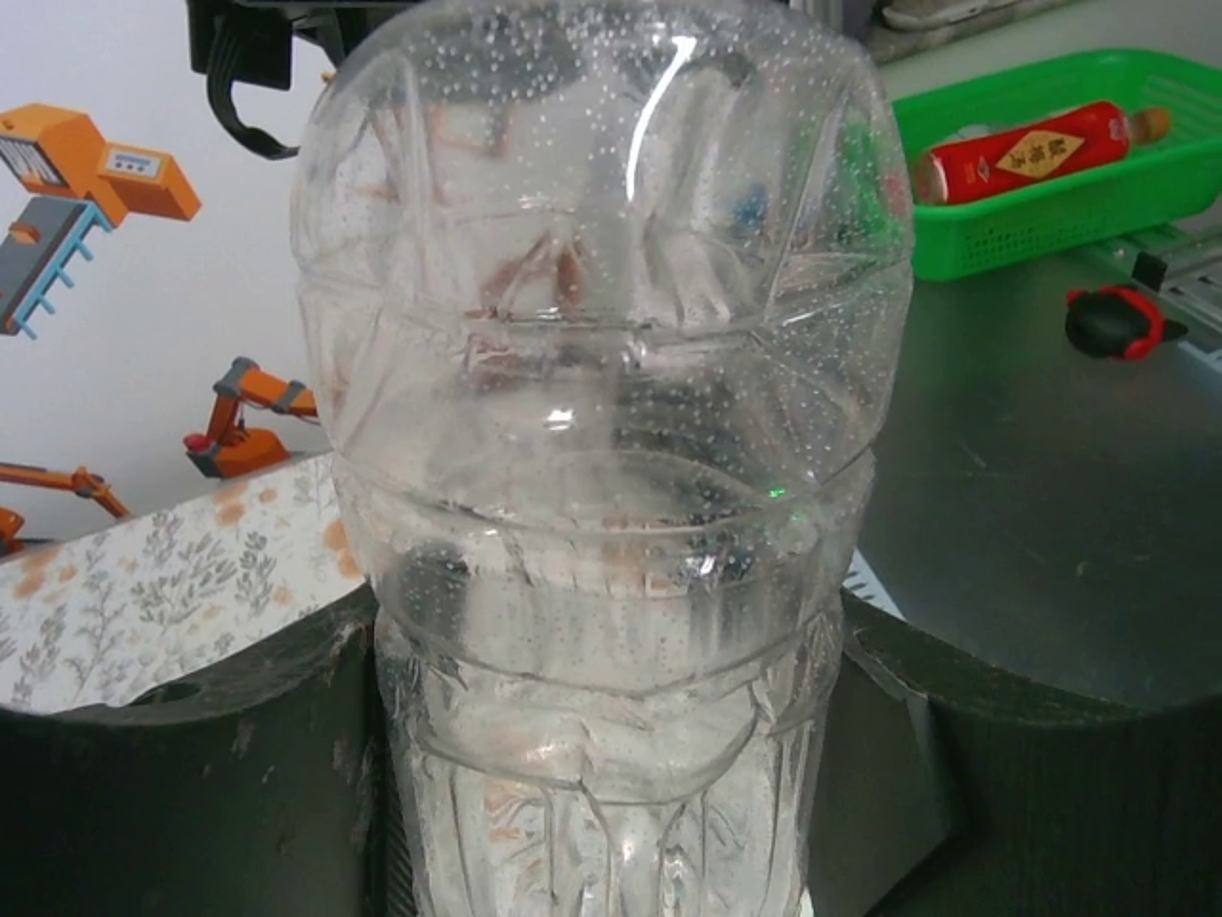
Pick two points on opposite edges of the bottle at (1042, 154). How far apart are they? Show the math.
Real span ~ 4.8 cm
Edges: (1034, 125), (1049, 178)
Span in pixels = sqrt((1049 - 1034)**2 + (178 - 125)**2) = 55 px
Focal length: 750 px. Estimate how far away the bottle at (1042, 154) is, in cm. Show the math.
Depth = focal length * real span / span in pixels = 750 * 4.8 / 55 = 65.5 cm
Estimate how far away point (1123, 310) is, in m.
0.603
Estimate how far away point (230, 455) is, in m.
0.816
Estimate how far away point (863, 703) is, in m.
0.084
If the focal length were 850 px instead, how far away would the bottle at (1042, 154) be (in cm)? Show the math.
Depth = focal length * real span / span in pixels = 850 * 4.8 / 55 = 74.2 cm
